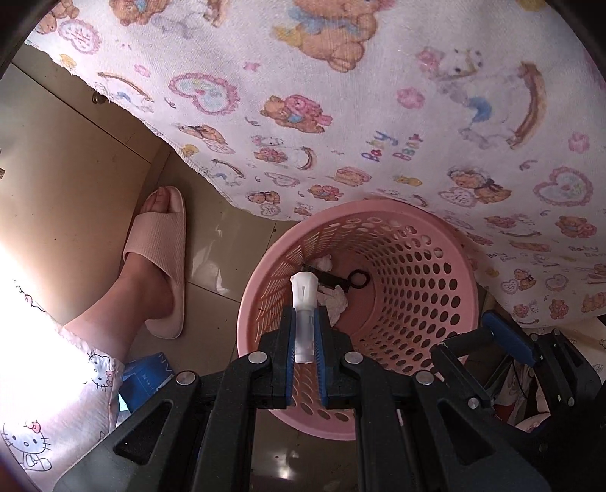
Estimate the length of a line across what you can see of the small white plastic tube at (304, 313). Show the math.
Actual size ≈ 5.1 cm
Edges: (304, 271), (304, 363)
Size in pixels = 363 − 271 = 92 px
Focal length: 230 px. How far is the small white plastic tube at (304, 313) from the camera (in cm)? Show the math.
Depth = focal length × actual size ÷ size in pixels = 230 × 5.1 ÷ 92 = 12.8 cm
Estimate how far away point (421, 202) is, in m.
0.159
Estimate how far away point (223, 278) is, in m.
0.390
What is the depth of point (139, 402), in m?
0.239
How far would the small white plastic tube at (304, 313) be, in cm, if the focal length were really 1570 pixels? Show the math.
Depth = focal length × actual size ÷ size in pixels = 1570 × 5.1 ÷ 92 = 87.0 cm
